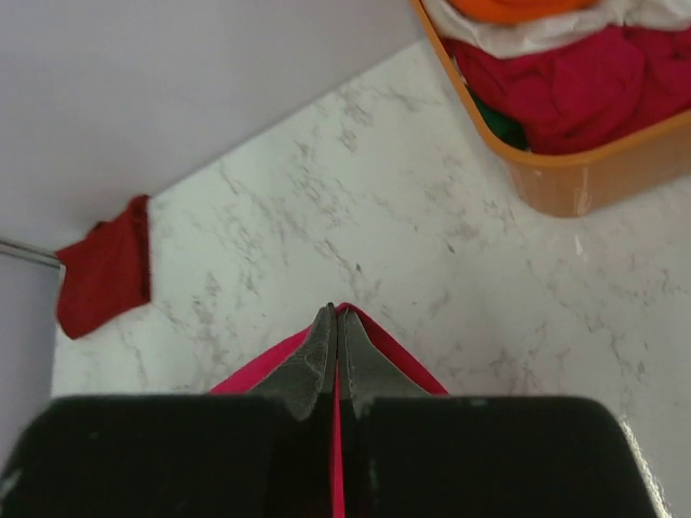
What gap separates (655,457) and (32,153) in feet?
3.061

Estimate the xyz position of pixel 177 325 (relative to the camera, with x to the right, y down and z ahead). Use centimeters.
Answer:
(-28.1, 11.1, 71.2)

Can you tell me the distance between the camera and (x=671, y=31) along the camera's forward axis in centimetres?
35.6

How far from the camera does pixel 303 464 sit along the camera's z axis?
5.2 cm

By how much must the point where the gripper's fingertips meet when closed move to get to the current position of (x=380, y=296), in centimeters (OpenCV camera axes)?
(5.0, 2.6, 40.2)

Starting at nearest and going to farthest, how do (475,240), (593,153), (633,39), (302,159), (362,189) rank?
(593,153) → (633,39) → (475,240) → (362,189) → (302,159)

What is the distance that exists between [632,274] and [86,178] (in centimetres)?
86.1

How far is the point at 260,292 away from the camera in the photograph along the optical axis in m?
0.646

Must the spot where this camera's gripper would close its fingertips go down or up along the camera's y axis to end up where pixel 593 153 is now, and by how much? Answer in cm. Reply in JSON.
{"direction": "up", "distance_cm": 10.2}

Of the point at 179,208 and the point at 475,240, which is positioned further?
the point at 179,208

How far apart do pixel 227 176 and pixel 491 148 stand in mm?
528

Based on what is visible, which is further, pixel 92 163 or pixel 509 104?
pixel 92 163

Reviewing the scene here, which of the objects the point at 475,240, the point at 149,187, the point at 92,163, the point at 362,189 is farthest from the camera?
the point at 149,187

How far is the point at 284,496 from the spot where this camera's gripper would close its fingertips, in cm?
10.6

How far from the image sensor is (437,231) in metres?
0.539

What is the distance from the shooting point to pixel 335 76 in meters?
0.675

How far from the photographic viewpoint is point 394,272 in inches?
21.71

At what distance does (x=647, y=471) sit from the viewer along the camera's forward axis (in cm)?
37.7

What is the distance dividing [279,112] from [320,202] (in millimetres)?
198

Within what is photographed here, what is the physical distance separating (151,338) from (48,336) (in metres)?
0.362

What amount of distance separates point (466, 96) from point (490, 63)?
3.91 inches

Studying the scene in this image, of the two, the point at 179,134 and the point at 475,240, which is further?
the point at 179,134

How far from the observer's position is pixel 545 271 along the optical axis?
0.465 meters

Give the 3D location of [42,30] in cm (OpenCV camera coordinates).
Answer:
(-37.8, -28.8, 52.6)

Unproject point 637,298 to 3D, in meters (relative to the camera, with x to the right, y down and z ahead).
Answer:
(0.294, 0.038, 0.417)

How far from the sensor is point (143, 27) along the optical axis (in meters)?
0.546

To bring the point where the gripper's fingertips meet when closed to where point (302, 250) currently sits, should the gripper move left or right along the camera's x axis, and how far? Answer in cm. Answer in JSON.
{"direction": "left", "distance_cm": 5.9}
